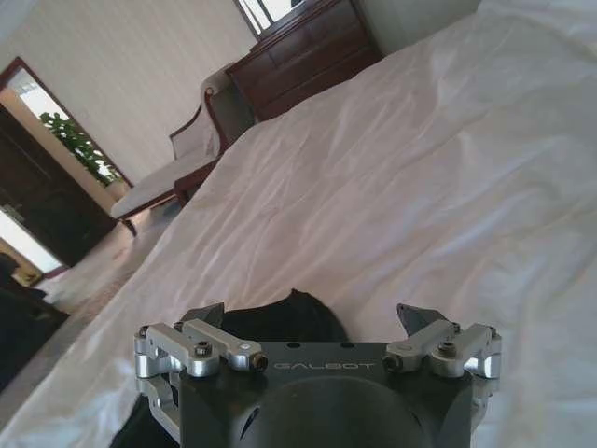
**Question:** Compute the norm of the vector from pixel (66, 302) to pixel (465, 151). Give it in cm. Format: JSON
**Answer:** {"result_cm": 380.8}

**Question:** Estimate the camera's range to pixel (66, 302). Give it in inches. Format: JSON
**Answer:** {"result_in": 133.9}

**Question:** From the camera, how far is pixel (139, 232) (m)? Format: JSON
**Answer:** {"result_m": 3.943}

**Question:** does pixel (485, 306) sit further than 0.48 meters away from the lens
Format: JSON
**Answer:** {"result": false}

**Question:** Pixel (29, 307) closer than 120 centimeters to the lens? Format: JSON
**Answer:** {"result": false}

